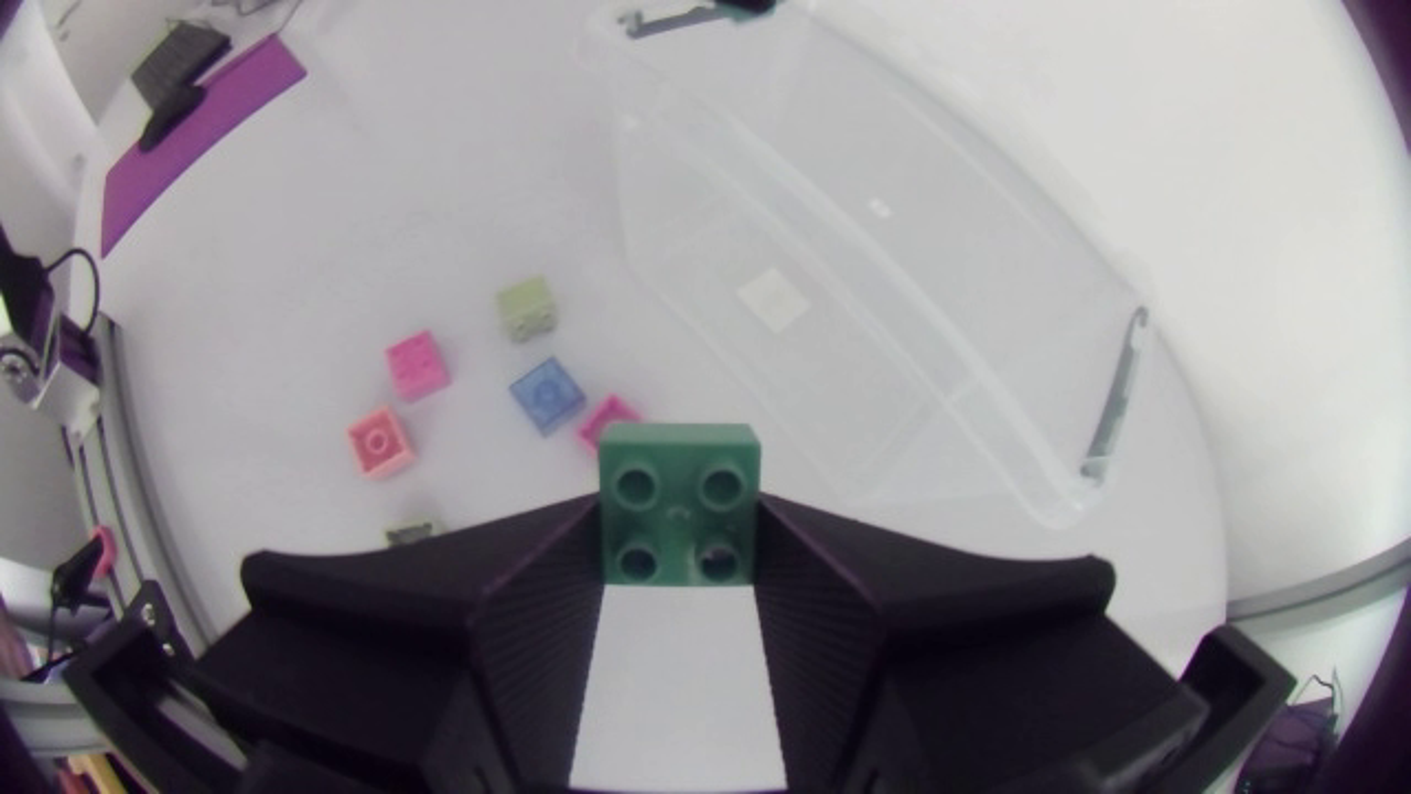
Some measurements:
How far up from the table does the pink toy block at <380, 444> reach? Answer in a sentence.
In this pose, the height of the pink toy block at <380, 444> is 2.1 cm.
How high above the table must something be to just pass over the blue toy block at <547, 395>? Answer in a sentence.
The top of the blue toy block at <547, 395> is 2.2 cm above the table.
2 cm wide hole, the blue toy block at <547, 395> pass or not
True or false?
False
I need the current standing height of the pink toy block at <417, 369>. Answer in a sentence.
As it sits, the pink toy block at <417, 369> is 2.2 cm tall.
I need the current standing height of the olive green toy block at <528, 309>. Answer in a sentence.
As it sits, the olive green toy block at <528, 309> is 3.1 cm tall.
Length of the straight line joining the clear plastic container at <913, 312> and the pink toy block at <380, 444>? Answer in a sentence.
The vector from the clear plastic container at <913, 312> to the pink toy block at <380, 444> has a length of 27.4 cm.
